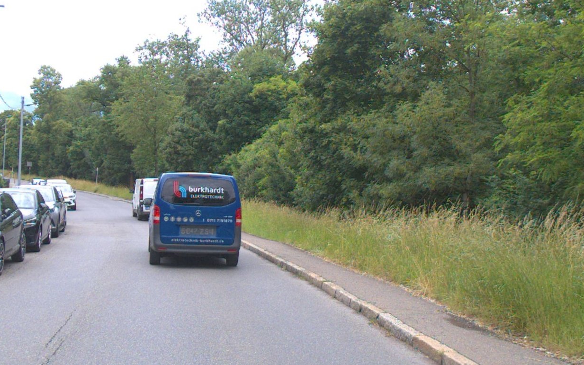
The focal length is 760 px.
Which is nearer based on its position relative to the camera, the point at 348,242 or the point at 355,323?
the point at 355,323

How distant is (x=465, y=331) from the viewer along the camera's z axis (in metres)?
8.68

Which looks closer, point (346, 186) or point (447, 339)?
point (447, 339)

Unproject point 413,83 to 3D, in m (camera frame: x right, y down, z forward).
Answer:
(3.91, -3.04, 24.97)

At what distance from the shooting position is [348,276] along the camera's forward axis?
13.8 metres

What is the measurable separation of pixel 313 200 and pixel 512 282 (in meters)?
21.4

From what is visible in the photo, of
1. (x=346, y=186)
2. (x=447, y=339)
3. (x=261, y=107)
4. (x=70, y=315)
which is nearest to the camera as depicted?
(x=447, y=339)

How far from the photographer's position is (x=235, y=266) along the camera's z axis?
1555 centimetres

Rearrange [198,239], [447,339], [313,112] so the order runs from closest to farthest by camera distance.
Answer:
[447,339], [198,239], [313,112]

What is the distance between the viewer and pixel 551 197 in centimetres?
2228

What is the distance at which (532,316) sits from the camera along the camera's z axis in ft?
27.6

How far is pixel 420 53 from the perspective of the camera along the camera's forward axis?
92.2ft

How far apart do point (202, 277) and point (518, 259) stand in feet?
22.3

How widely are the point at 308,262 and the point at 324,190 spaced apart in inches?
461

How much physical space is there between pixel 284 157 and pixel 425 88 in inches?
597

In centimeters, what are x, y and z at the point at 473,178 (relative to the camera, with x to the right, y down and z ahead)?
(538, -11, 2312)

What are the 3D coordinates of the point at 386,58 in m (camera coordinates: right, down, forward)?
(3.28, -4.09, 26.83)

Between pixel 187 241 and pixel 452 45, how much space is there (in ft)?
57.1

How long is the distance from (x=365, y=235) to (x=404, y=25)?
453 inches

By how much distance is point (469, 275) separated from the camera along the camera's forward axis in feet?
33.1

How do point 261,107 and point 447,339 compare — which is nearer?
point 447,339

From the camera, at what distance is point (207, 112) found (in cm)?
6256

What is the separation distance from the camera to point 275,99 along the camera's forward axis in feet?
191
